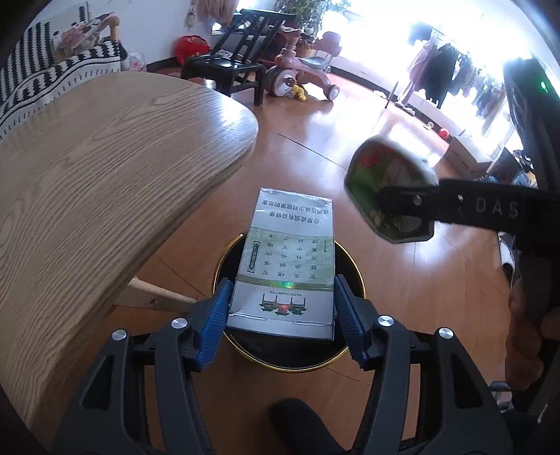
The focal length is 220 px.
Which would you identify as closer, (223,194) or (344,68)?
(223,194)

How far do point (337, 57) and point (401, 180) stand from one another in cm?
342.1

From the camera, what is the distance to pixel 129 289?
0.721ft

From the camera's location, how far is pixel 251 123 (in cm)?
20.6

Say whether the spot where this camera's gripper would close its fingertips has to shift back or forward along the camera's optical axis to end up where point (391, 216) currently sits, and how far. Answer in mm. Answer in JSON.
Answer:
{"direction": "forward", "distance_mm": 22}

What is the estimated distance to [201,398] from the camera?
36.6cm

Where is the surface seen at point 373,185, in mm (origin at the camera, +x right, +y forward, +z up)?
(73, 156, 33)

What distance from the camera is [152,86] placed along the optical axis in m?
0.231

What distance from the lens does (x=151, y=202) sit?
0.126m

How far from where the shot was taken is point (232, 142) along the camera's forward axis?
18.0cm

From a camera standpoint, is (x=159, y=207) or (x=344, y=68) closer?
(x=159, y=207)

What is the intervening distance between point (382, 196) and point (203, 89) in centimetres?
27.0

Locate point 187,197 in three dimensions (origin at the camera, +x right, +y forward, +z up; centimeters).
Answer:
(-6.3, 13.5, 2.1)

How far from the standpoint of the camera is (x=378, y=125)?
5.133ft

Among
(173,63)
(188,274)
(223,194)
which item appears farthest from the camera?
(173,63)

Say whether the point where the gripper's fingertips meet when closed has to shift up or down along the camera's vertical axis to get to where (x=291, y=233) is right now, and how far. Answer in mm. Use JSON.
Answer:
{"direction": "up", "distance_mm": 31}

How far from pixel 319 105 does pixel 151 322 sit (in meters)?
1.677

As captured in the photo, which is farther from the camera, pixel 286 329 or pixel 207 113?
pixel 207 113

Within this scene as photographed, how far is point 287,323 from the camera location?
103 millimetres

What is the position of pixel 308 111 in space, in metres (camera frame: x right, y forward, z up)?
(0.195, 1.318, 0.803)

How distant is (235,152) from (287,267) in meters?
0.109

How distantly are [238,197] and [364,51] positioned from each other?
306.7 centimetres

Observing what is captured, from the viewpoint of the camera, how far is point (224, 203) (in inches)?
27.68

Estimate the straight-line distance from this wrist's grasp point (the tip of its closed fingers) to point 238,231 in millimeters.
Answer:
542

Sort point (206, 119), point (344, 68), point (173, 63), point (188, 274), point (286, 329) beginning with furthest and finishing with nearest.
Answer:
point (344, 68)
point (173, 63)
point (188, 274)
point (206, 119)
point (286, 329)

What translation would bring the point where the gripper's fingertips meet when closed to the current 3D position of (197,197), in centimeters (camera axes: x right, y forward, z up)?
(-5.9, 1.3, 5.6)

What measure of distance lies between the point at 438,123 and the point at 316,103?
2.215 metres
